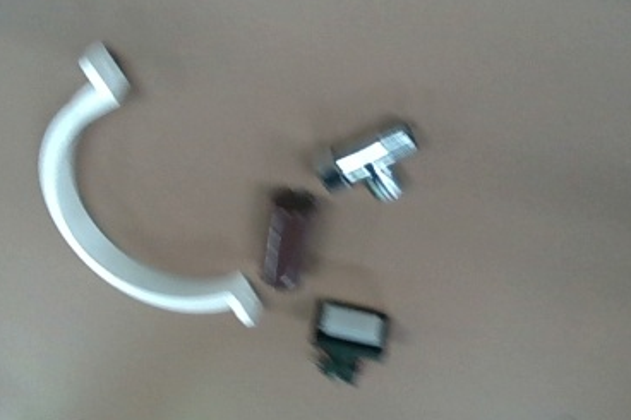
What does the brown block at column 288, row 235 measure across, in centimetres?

The brown block at column 288, row 235: about 2.8 centimetres.

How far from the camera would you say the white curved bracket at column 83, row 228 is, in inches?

Close to 17.5 inches.

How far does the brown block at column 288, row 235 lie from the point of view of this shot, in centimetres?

41.3 centimetres from the camera.

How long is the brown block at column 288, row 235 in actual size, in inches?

Maybe 2.7 inches.

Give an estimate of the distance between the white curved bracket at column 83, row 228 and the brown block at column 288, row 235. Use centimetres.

About 14.4 centimetres.

